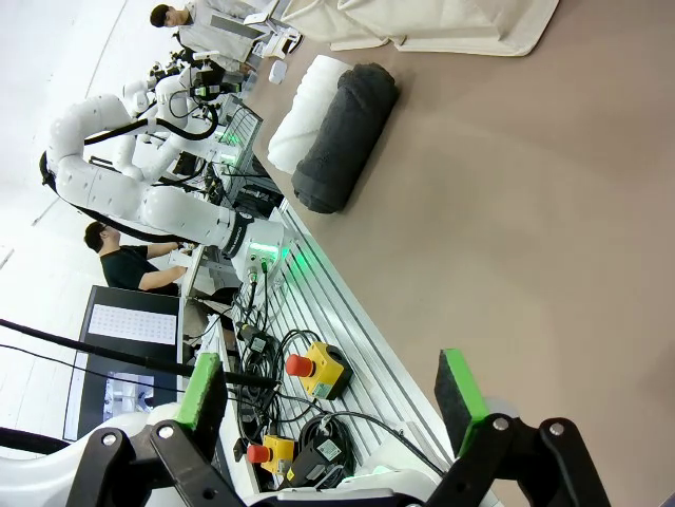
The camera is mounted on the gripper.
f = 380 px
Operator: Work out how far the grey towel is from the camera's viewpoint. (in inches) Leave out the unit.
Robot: 18.5
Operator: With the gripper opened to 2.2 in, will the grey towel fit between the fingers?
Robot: no
